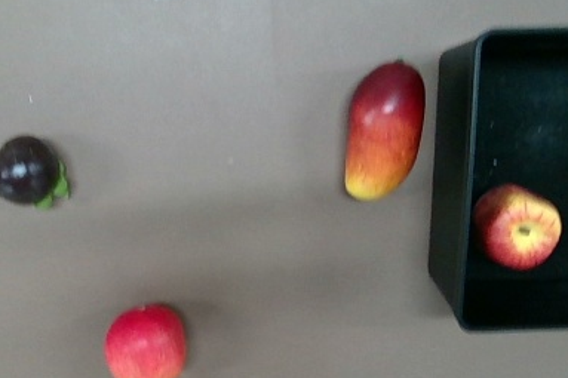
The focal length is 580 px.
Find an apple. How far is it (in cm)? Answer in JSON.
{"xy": [516, 221], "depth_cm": 48.6}
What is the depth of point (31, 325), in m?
0.583
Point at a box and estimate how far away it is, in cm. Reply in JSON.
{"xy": [527, 98], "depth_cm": 52.7}
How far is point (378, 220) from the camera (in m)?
0.553
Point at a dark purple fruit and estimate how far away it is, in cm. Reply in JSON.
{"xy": [25, 165], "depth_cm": 49.0}
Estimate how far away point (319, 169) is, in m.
0.542
